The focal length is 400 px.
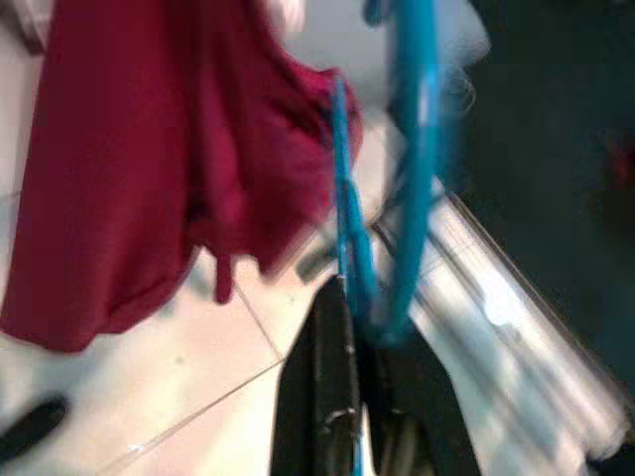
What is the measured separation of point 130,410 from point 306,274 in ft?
1.451

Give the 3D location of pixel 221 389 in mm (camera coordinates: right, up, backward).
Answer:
(-192, -319, -813)

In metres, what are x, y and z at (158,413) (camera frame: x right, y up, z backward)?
(-0.303, -0.348, -0.768)

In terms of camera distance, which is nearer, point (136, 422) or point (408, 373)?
point (408, 373)

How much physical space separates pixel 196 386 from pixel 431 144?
853 mm

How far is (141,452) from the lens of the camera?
0.736 m

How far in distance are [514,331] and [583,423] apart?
0.255 metres

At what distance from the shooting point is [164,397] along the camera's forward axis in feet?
2.567

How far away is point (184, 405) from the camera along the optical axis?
785 mm

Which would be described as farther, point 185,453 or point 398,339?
point 185,453

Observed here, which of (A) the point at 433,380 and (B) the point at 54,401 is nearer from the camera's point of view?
(A) the point at 433,380

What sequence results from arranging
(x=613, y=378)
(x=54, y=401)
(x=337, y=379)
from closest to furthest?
(x=337, y=379), (x=54, y=401), (x=613, y=378)

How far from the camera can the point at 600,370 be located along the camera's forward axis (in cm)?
101.9

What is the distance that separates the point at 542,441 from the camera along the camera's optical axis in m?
0.915

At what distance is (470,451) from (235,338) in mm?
843

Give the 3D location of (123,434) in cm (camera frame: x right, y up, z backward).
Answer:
(-35.7, -37.7, -74.2)

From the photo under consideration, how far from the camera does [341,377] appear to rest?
7.0 cm

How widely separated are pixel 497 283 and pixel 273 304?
0.600m

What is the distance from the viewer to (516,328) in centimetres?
101.5

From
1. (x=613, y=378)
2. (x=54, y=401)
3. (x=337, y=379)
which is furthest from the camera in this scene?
(x=613, y=378)

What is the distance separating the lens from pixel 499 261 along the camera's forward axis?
1086 mm

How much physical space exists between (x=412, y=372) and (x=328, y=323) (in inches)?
0.73

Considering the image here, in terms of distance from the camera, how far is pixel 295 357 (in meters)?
0.079
